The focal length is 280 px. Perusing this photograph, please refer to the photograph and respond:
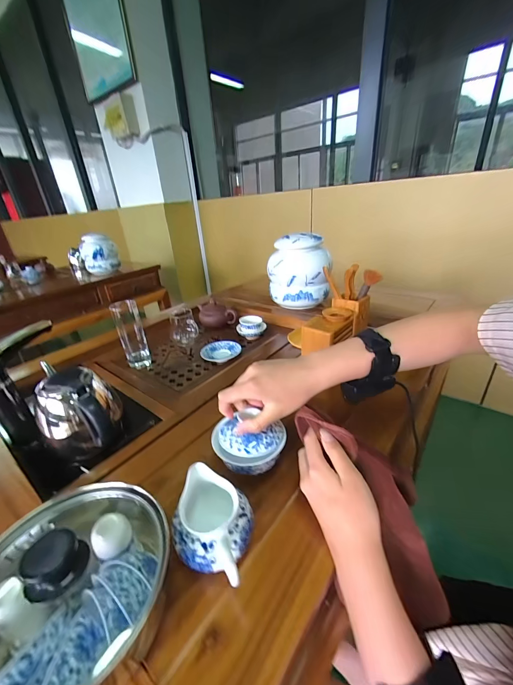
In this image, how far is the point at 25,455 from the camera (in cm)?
47.8

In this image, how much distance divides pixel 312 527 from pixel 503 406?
1866 mm

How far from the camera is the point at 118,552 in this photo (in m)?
0.253

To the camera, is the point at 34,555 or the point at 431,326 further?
the point at 431,326

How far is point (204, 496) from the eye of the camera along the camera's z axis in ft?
1.053

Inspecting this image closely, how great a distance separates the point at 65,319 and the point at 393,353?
5.767 ft

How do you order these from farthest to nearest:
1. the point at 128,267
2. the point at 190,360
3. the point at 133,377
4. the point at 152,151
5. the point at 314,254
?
the point at 152,151, the point at 128,267, the point at 314,254, the point at 190,360, the point at 133,377

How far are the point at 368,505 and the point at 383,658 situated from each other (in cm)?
9.9

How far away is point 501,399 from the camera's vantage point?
1589 mm

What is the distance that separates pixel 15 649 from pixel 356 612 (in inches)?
11.00

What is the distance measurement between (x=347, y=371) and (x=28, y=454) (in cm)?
54.9

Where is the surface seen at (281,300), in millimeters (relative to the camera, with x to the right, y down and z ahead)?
(79, -129, 891)

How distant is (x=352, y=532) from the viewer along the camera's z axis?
25.3 cm

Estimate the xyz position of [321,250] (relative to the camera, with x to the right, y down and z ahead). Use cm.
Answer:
(19.3, -27.0, 85.5)

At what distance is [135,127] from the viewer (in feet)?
7.048

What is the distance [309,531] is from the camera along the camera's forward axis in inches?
11.78

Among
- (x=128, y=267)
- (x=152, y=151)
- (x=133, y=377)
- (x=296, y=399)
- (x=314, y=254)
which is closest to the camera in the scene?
(x=296, y=399)

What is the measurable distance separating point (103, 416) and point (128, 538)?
8.60 inches

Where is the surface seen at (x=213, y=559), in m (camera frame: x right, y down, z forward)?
(-0.039, 0.193, 0.246)

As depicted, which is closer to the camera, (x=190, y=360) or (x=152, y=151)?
(x=190, y=360)

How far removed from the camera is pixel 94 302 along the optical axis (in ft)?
5.414

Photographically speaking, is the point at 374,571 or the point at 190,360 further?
the point at 190,360

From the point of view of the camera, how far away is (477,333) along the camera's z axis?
32.4cm
